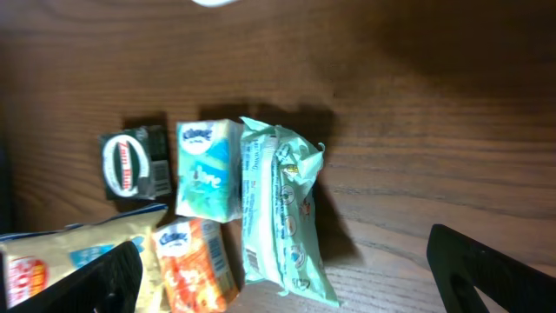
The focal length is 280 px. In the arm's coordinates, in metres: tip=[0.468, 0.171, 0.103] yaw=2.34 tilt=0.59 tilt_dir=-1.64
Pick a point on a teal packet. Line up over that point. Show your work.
Teal packet: pixel (282, 161)
Going straight down, the gripper lands at: (342, 205)
Gap right in the picture ≈ -0.028 m
Gap up in the picture ≈ 0.031 m
Picture right, in the arm's axes = (cos(yaw), sin(yaw)) = (cos(2.34), sin(2.34)) = (-0.696, 0.718)
Picture up, in the arm's axes = (-sin(yaw), cos(yaw)) = (-0.718, -0.696)
Move = gap right × picture right + gap up × picture up = -0.028 × (-0.696, 0.718) + 0.031 × (-0.718, -0.696) = (-0.003, -0.042) m
Target = tip + move = (0.468, 0.171) + (-0.003, -0.042) = (0.465, 0.129) m
Length of the move = √((-0.003)² + (-0.042)²) = 0.042 m
Lined up already (within 0.02 m)? 0.042 ≥ 0.02, so no
